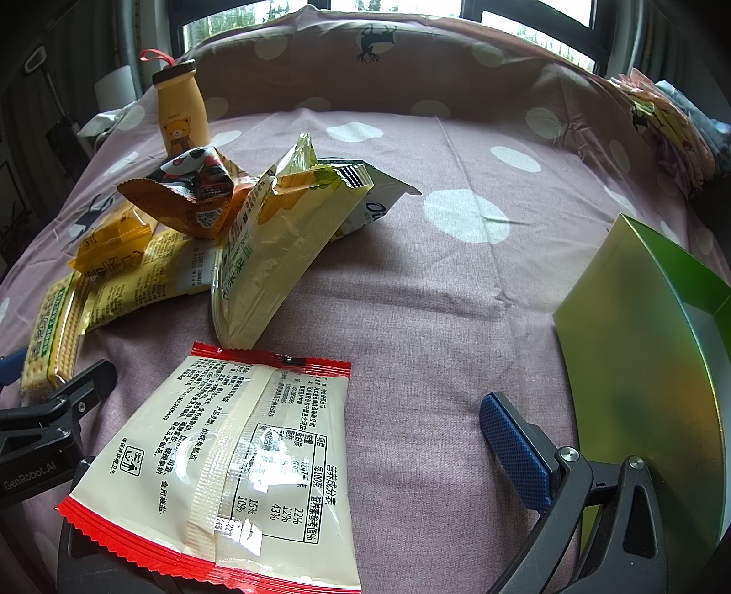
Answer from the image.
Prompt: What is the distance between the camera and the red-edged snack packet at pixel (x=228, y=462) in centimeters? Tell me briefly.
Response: About 6.2 centimetres from the camera.

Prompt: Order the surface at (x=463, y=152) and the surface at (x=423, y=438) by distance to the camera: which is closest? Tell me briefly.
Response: The surface at (x=423, y=438), it seems.

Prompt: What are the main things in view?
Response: Several snack packets, a bottle with a bear on it, a shiny green box and gripper jaws are on or above a spotted purple-pink cloth.

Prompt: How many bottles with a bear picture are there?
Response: One

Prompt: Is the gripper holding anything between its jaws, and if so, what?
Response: No, nothing is clasped between them

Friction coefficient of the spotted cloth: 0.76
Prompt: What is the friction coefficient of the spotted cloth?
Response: 0.76

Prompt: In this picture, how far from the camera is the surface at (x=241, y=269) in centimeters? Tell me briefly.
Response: About 10.4 centimetres.

